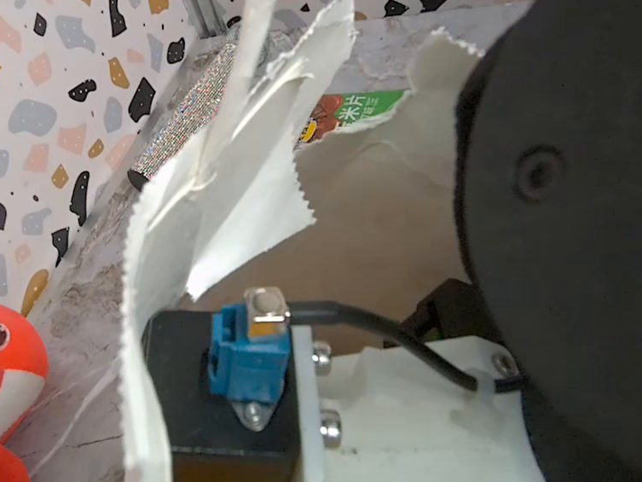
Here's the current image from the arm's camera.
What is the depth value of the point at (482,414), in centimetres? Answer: 14.3
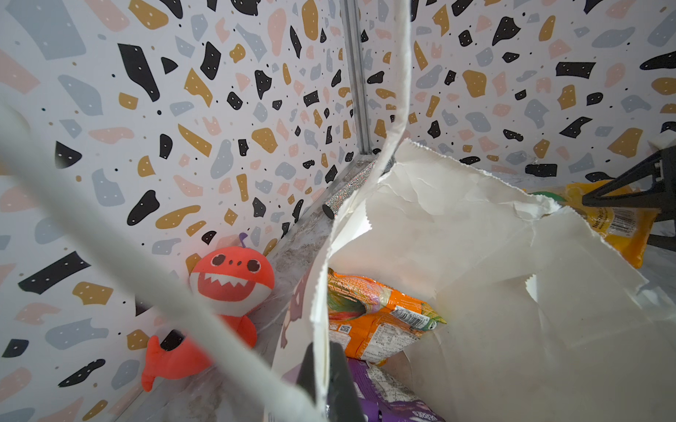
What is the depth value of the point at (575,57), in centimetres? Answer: 47.1
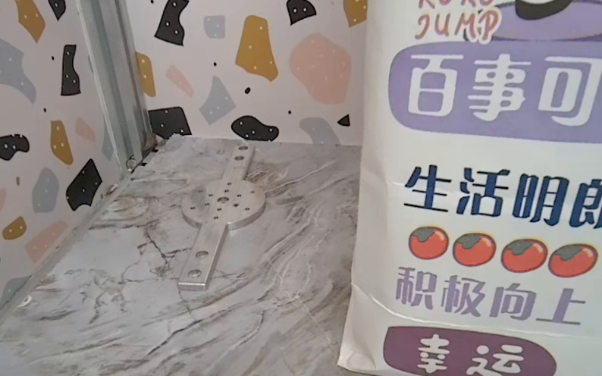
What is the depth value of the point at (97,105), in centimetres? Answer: 51.5
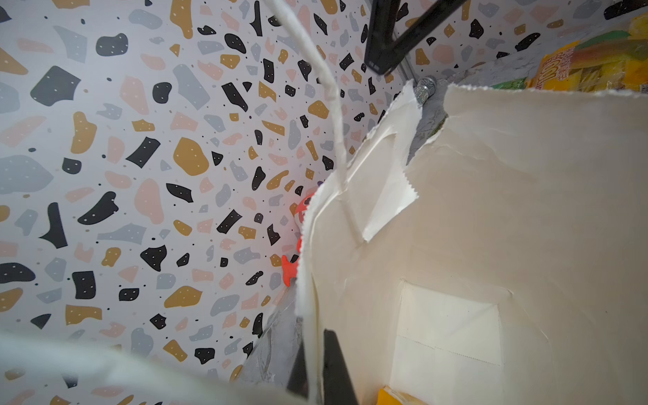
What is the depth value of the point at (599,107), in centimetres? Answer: 11.0
